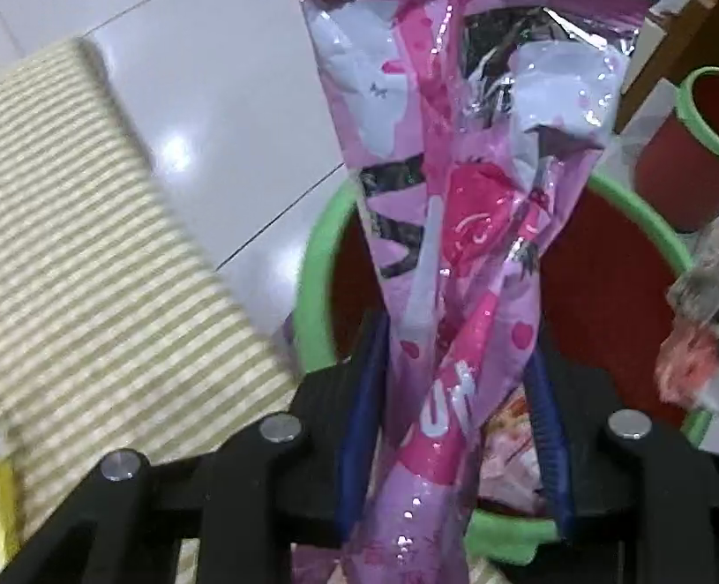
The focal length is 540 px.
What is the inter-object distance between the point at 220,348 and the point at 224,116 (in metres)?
0.726

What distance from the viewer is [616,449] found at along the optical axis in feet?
0.242

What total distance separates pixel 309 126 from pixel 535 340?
2.926 feet

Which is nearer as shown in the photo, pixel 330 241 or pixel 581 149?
pixel 581 149

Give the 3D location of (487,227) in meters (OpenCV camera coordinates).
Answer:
(0.021, -0.011, 0.087)

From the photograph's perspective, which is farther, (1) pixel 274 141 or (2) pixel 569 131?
(1) pixel 274 141

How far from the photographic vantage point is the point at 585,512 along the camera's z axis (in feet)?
0.216

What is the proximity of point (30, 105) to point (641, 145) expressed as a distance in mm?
1122

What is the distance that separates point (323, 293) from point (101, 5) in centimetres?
108.3

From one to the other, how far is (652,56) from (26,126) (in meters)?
1.011

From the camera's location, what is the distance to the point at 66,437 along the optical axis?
0.250 metres

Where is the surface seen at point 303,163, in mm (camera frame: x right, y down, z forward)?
(-98, -212, 893)

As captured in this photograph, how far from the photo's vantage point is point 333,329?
0.266 meters

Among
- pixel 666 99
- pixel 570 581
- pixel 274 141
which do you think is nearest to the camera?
pixel 570 581

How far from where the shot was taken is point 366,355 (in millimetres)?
98

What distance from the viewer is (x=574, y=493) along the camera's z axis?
0.069 meters

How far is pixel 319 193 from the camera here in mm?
876

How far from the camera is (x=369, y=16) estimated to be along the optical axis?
2.92 inches

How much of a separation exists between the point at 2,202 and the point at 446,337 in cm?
32.3

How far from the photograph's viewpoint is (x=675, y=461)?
0.067 m

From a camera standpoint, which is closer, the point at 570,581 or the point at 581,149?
the point at 581,149

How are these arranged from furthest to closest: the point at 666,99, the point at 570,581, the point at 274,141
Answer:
the point at 666,99, the point at 274,141, the point at 570,581

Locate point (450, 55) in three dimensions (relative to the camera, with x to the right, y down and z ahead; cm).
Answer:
(1.3, -3.6, 7.6)
